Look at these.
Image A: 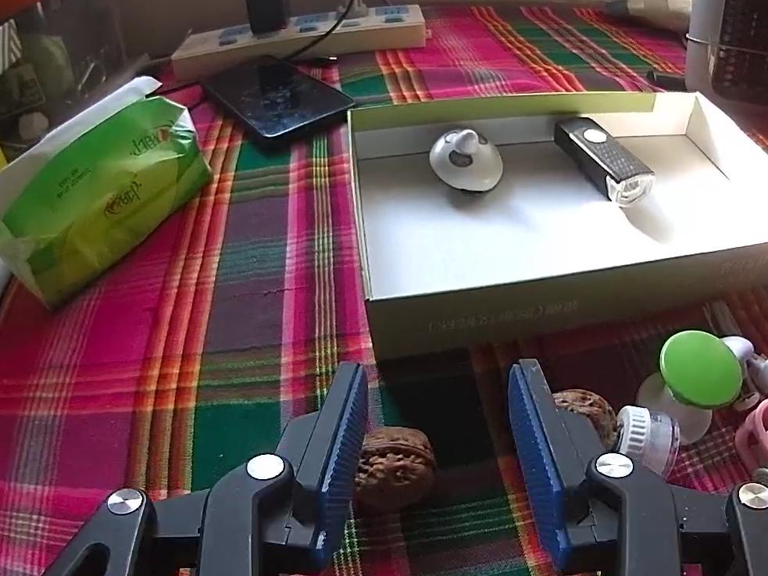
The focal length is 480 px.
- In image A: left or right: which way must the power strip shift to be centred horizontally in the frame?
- right
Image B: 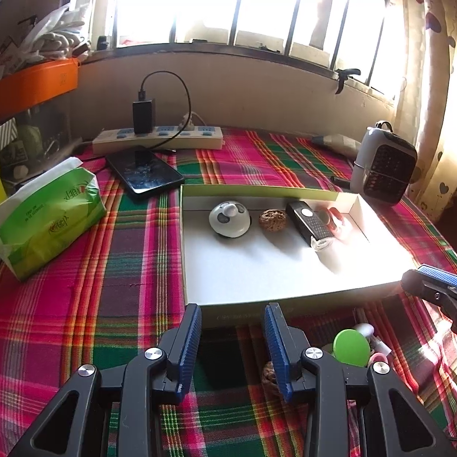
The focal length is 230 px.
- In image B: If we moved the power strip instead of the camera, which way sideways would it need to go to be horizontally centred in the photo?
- right
